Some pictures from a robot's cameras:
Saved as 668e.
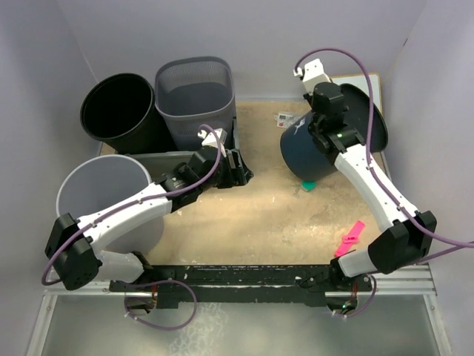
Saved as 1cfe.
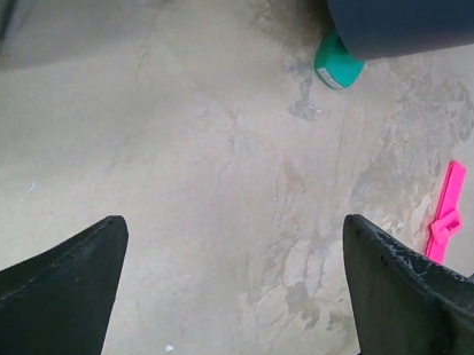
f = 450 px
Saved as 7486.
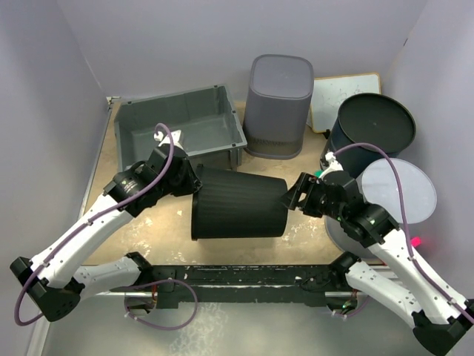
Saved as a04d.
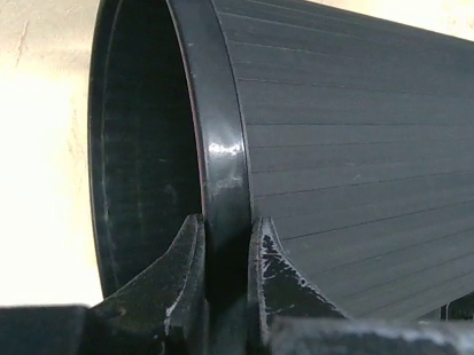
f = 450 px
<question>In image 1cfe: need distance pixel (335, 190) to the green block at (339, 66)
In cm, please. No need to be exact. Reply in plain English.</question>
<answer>Straight line: 12 centimetres.</answer>
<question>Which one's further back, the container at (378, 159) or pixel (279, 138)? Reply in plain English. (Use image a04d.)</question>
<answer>That would be the container at (378, 159).</answer>
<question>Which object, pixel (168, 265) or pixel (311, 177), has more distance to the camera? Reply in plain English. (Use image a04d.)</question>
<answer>Farther: pixel (311, 177)</answer>
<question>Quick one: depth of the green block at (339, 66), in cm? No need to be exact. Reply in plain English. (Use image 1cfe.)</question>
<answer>40 centimetres, roughly.</answer>
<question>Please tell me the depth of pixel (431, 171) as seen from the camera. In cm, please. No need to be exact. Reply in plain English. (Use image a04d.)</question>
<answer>18 centimetres or so.</answer>
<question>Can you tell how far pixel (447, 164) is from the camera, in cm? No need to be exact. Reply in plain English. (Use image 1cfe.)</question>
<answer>It's 52 centimetres away.</answer>
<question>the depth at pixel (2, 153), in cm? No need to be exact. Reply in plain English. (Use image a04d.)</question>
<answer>I'd say 32 centimetres.</answer>
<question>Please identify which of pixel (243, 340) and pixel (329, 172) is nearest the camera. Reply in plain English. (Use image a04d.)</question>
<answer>pixel (243, 340)</answer>
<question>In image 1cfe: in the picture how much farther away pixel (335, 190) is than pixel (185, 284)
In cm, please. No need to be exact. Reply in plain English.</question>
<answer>Pixel (335, 190) sits 8 centimetres further back.</answer>
